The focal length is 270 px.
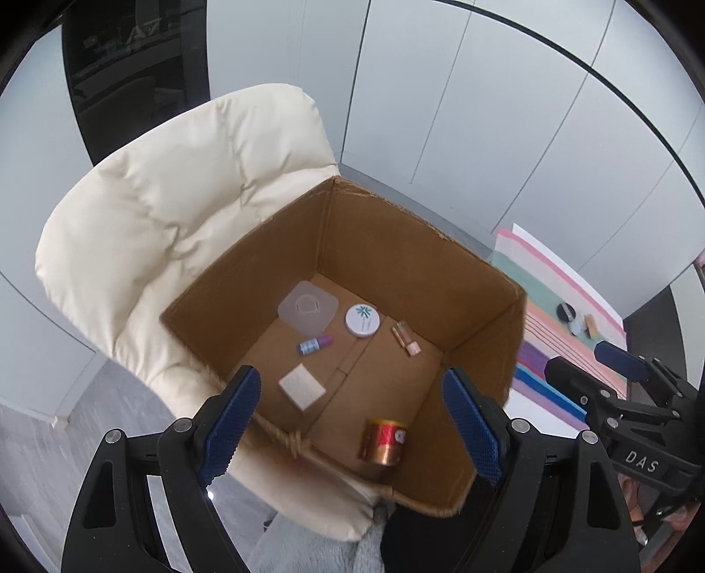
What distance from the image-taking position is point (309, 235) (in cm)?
38.2

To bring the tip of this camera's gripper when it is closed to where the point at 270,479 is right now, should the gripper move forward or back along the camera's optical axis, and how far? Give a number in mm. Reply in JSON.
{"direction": "forward", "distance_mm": 104}

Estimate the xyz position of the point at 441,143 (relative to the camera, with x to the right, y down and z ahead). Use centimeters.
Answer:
(40.4, -69.0, 101.5)

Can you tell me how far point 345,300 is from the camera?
48.4cm

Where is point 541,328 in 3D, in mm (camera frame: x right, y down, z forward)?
(417, 65, 485)

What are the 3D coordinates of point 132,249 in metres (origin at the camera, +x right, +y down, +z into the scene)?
(-0.269, -0.060, 0.251)

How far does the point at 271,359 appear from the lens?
0.410 metres

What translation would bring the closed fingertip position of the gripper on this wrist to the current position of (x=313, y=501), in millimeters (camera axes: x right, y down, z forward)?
(-41, 190, 106)

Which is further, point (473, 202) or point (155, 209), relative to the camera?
point (473, 202)

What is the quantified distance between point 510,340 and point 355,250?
257 mm

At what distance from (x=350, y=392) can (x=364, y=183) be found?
121.1cm

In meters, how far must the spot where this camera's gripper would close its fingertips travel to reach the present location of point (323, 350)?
0.308

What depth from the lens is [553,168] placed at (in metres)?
0.768

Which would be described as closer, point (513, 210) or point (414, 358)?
point (414, 358)

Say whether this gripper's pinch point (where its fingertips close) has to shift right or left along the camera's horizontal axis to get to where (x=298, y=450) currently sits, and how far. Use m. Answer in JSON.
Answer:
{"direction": "left", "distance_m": 0.037}

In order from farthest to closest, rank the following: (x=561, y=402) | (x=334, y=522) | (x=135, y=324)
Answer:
(x=561, y=402) > (x=135, y=324) > (x=334, y=522)

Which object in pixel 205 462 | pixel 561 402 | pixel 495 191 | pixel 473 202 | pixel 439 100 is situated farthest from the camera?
pixel 473 202

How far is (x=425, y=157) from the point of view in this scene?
1113 millimetres

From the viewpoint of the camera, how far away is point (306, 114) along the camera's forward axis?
38.4cm

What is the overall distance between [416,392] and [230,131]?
0.516 meters

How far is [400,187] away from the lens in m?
1.327

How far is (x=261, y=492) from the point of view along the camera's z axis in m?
0.225

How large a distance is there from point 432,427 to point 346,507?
0.507 ft

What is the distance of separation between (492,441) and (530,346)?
0.510 m

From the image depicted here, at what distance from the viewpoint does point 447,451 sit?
0.248 m

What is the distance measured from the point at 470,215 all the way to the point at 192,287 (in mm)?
1277

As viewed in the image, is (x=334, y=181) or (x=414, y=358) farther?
(x=414, y=358)
